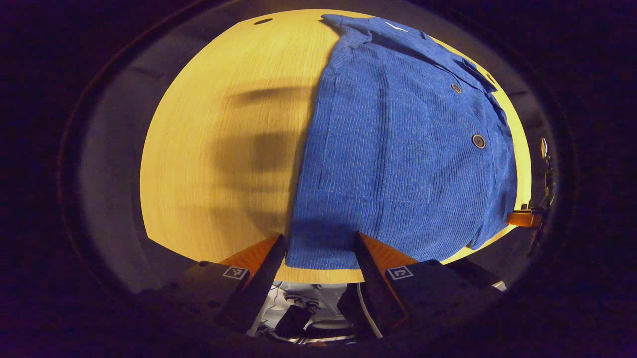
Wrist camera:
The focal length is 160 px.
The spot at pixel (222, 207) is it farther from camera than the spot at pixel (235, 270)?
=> Yes
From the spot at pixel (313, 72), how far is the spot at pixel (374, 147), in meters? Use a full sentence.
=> As the crow flies, the spot at pixel (313, 72) to the spot at pixel (374, 147) is 0.127 m.
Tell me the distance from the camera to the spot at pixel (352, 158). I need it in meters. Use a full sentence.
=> The distance between the camera and the spot at pixel (352, 158) comes out to 0.145 m.
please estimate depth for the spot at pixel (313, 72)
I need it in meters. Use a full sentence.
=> The range from the camera to the spot at pixel (313, 72) is 0.148 m.
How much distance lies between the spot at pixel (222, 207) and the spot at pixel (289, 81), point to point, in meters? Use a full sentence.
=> From the spot at pixel (222, 207) to the spot at pixel (289, 81) it is 0.183 m.
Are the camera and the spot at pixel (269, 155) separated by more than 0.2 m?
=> No
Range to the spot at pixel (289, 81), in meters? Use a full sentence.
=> Judging by eye, the spot at pixel (289, 81) is 0.149 m from the camera.
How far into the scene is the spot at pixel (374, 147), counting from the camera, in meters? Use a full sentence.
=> Judging by eye, the spot at pixel (374, 147) is 0.144 m from the camera.
